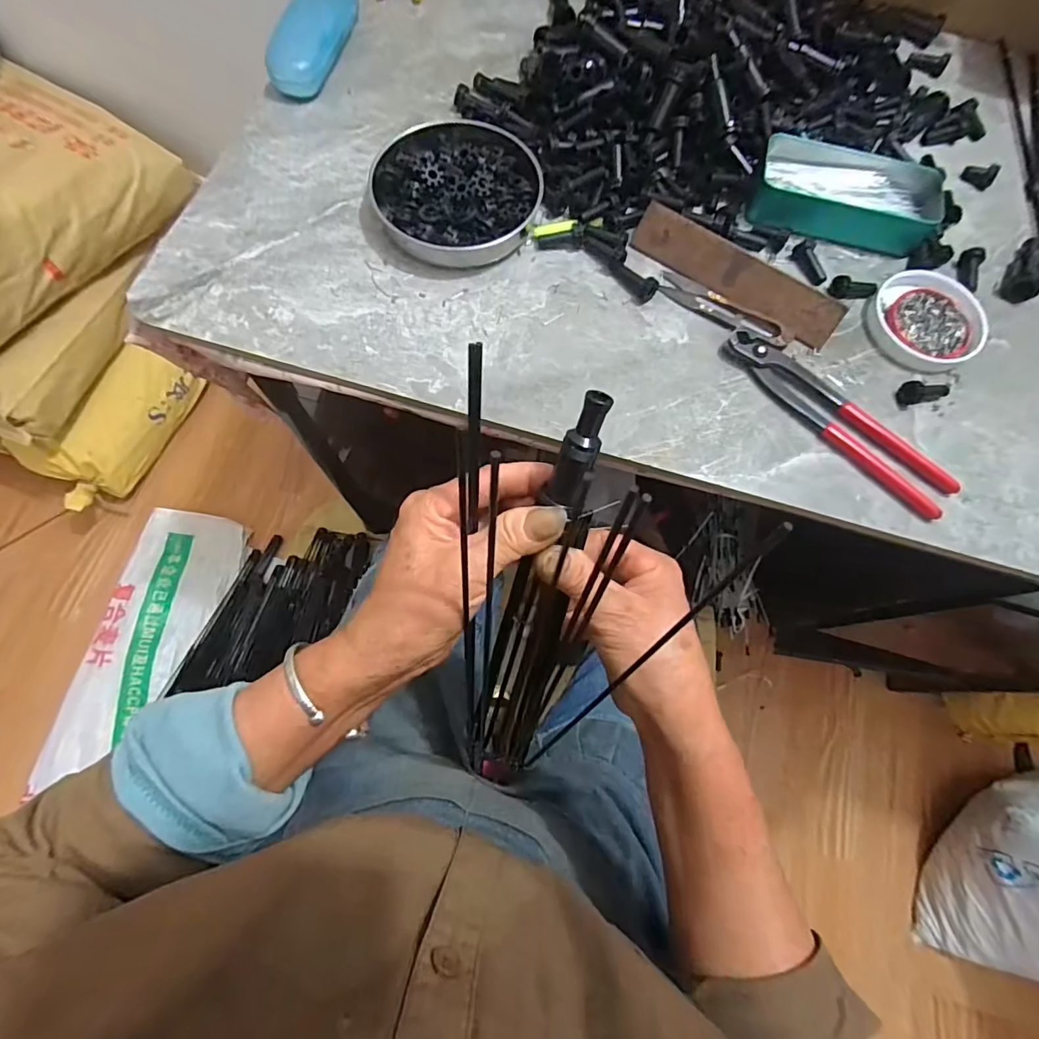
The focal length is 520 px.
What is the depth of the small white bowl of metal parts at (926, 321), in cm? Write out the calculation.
Edges: (863, 321), (988, 321)
True size parallel to the image plane ≈ 10.3 cm
Size in pixels = 988 − 863 = 125 px
Distance from the camera = focal length × true size / size in pixels = 520 × 10.3 / 125 = 42.8 cm
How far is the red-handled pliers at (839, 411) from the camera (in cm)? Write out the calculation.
Edges: (724, 344), (941, 510)
True size parallel to the image plane ≈ 20.7 cm
Size in pixels = √((941 − 724)² + (510 − 344)²) = 273 px
Distance from the camera = focal length × true size / size in pixels = 520 × 20.7 / 273 = 39.4 cm
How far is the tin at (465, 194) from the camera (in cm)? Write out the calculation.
Edges: (367, 192), (544, 192)
True size parallel to the image plane ≈ 14.9 cm
Size in pixels = 544 − 367 = 177 px
Distance from the camera = focal length × true size / size in pixels = 520 × 14.9 / 177 = 43.8 cm
